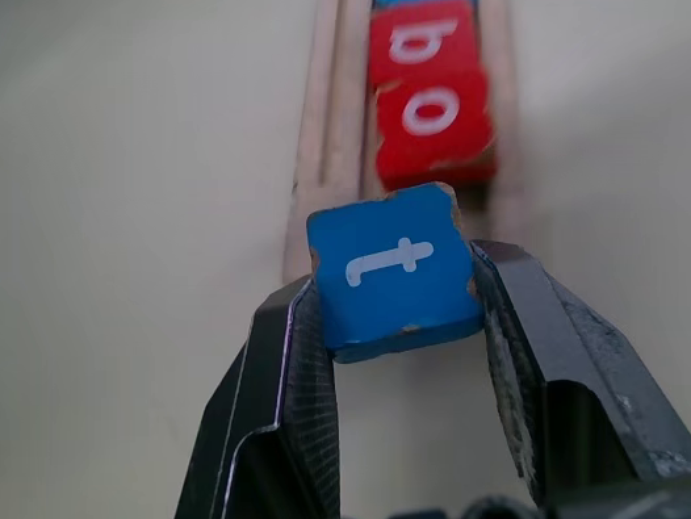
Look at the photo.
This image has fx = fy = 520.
| range to the spot at pixel (290, 323) (centimeters) | 8.0 |
| d(the spot at pixel (290, 323), the spot at pixel (393, 132)) (centimeters) | 7.3 |
| distance camera to the spot at pixel (516, 289) (centimeters) | 7.6 |
| the spot at pixel (280, 405) or the spot at pixel (400, 135) farther away | spot at pixel (400, 135) |
| the spot at pixel (393, 132) distance from viewpoint (centimeters) | 13.5 |
| the spot at pixel (363, 333) z distance from camera (centimeters) | 9.5 |
| the spot at pixel (292, 247) distance from lens (centimeters) | 13.9 |
| spatial distance the spot at pixel (516, 289) to the spot at pixel (280, 405) (centimeters) | 3.8 |
